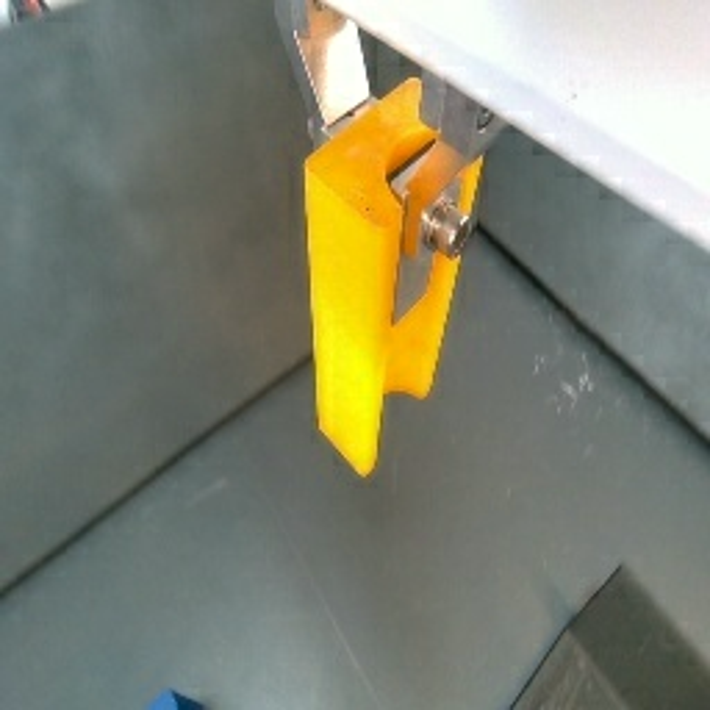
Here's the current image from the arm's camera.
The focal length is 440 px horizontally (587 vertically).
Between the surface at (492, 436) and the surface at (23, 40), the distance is 33cm.
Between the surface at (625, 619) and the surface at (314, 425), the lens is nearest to the surface at (625, 619).
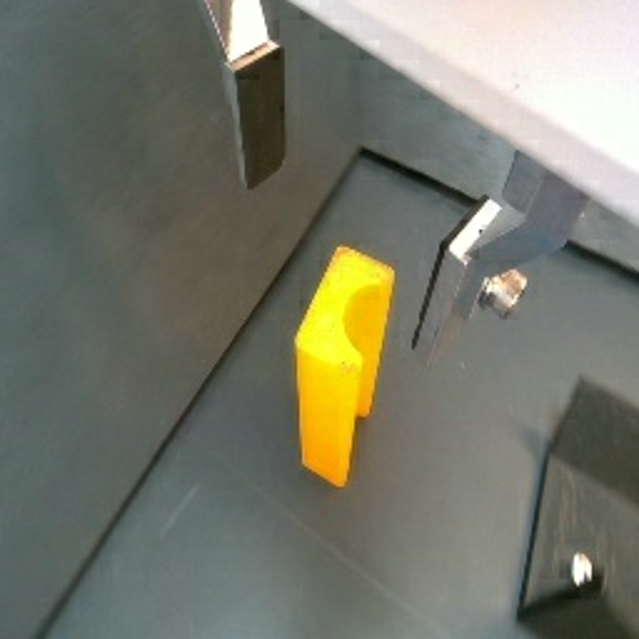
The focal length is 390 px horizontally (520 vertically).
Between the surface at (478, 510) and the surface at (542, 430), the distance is 6cm.
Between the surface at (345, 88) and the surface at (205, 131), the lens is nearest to the surface at (205, 131).
